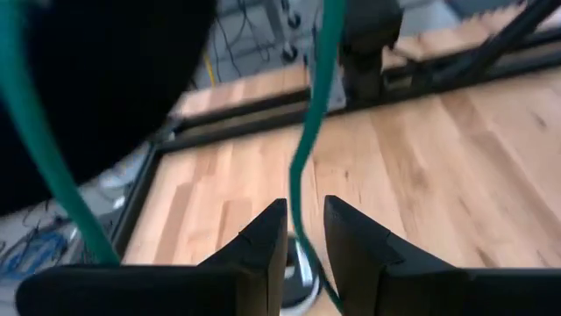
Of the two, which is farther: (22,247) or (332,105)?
(22,247)

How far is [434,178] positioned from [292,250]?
18.4cm

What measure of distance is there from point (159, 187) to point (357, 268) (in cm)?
43.8

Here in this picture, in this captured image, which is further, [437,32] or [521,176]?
[437,32]

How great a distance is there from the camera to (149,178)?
466mm

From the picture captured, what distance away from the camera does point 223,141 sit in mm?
483

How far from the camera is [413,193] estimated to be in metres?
0.32

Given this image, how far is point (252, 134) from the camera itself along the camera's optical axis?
0.47 meters

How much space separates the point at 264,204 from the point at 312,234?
8.0 cm

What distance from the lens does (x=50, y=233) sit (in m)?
1.62

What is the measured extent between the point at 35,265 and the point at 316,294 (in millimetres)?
1863

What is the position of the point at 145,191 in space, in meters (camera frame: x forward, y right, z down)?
(0.451, -0.218, 0.049)

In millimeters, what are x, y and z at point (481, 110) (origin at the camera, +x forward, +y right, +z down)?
(370, 261, -66)

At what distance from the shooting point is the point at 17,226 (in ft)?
5.81

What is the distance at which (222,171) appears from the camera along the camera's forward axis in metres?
0.44

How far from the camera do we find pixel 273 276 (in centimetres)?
7.2

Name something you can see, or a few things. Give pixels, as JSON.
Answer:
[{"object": "teal-green wire", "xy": [306, 140]}]

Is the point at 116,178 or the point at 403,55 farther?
the point at 116,178
